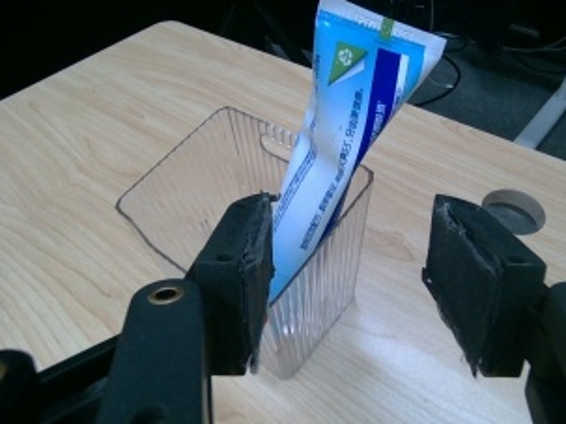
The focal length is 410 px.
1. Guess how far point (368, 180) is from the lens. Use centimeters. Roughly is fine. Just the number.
20
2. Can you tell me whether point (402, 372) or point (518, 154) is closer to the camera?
point (402, 372)
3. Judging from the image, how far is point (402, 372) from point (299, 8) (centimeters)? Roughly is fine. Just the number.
157
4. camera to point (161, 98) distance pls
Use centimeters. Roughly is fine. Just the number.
48
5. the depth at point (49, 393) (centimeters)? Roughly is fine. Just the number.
6
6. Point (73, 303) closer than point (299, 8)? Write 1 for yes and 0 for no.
1
